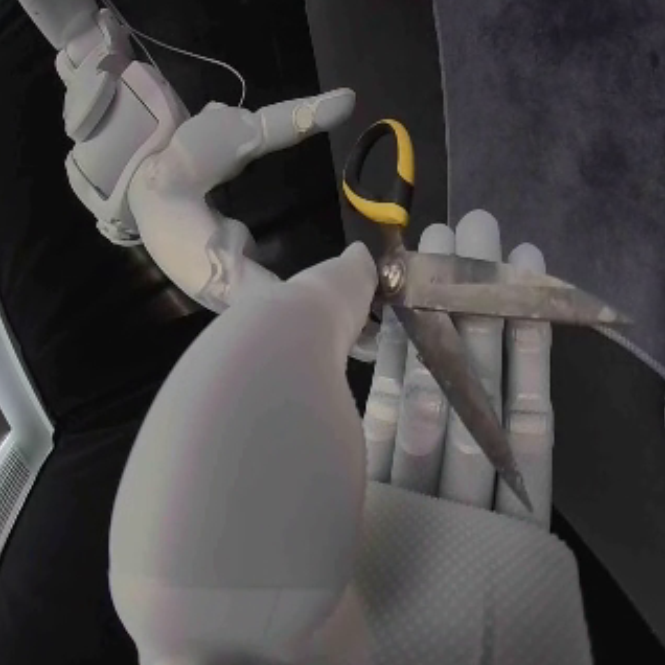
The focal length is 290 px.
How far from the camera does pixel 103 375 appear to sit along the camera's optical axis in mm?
1193

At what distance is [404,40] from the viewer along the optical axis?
250mm

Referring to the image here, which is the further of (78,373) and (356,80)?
(78,373)

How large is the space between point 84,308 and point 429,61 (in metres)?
1.54

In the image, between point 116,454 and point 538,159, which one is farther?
point 116,454

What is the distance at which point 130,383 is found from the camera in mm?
1277

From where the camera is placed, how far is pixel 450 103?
224mm

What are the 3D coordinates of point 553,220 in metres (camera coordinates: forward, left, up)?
(0.160, -0.157, 0.065)

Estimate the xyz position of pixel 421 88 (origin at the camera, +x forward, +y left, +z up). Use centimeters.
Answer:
(25.6, -9.5, 21.2)

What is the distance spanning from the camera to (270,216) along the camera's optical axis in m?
1.17

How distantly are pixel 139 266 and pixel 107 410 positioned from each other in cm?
65.3

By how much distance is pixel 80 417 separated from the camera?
1.17 meters

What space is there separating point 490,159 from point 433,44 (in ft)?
0.38

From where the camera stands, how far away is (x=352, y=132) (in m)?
0.47

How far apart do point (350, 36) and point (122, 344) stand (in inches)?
56.62

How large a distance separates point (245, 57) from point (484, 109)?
3.643 ft

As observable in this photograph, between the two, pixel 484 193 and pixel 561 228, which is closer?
pixel 561 228

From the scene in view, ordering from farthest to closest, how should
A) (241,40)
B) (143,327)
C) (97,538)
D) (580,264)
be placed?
(143,327) → (241,40) → (97,538) → (580,264)

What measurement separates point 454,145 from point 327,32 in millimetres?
394

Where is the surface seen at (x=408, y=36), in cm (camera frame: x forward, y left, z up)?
(24.1, -8.3, 26.1)

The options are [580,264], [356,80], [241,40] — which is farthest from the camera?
[241,40]

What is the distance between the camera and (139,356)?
125.9 cm

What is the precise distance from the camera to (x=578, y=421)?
0.17 meters
